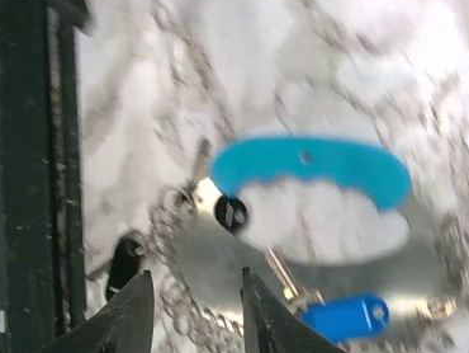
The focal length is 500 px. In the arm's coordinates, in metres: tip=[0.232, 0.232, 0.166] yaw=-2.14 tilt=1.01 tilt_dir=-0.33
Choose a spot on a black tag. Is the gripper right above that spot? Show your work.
Black tag: pixel (230, 210)
Going straight down, the gripper lands at: (301, 274)
Error right in the image ≈ -0.042 m
Error up in the image ≈ 0.040 m
Image right, in the arm's axes = (cos(yaw), sin(yaw)) = (cos(-2.14), sin(-2.14)) = (-0.539, -0.842)
Image up, in the arm's axes = (-sin(yaw), cos(yaw)) = (0.842, -0.539)
Move = error right × image right + error up × image up = -0.042 × (-0.539, -0.842) + 0.040 × (0.842, -0.539) = (0.056, 0.014) m
New position = tip + move = (0.232, 0.232) + (0.056, 0.014) = (0.288, 0.246) m
Distance to move = √(0.056² + 0.014²) = 0.058 m
Lined up (within 0.02 m)? 0.058 ≥ 0.02, so no
